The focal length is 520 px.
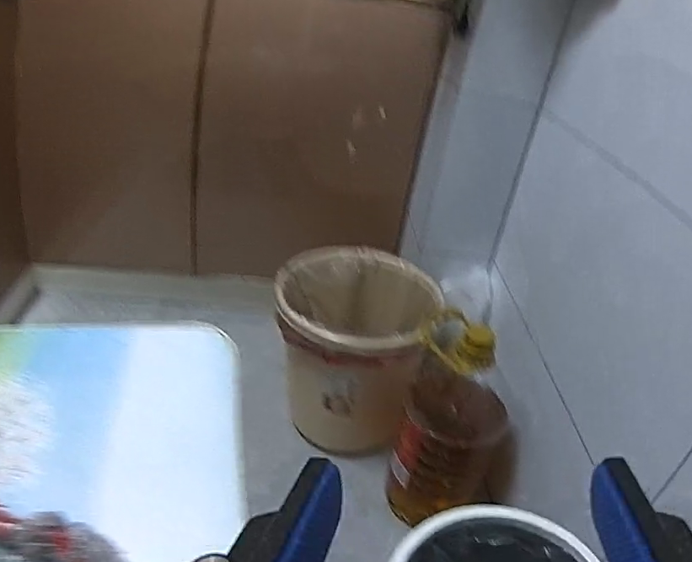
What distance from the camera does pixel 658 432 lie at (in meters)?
0.420

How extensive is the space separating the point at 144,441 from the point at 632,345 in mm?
471

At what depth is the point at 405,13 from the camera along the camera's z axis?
87.2cm

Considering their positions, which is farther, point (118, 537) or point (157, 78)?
point (157, 78)

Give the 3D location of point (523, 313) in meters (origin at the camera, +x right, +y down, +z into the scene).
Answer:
(0.279, 0.049, 0.781)

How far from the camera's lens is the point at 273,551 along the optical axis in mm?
81

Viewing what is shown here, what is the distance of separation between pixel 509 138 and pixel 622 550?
2.733 feet

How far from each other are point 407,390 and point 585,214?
0.348m

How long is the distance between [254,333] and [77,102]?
0.652 metres

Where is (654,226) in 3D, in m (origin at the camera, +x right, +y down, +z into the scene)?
(0.316, -0.064, 0.468)

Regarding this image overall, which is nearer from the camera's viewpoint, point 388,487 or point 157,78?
point 388,487

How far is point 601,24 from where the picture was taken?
0.599 m

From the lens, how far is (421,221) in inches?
37.98

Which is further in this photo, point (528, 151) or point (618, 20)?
point (528, 151)

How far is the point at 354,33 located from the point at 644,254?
2.210ft

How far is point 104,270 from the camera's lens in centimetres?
114.2

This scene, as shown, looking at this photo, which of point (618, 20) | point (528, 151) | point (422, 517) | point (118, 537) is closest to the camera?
point (118, 537)

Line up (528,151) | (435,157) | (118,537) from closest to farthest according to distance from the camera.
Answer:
(118,537), (528,151), (435,157)

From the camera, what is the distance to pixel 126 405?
0.330 metres

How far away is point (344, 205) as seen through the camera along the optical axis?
3.549ft

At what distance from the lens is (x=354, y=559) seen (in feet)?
2.327

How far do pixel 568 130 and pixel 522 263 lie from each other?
0.235m

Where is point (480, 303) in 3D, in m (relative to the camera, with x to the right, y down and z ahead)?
(0.239, 0.040, 0.903)
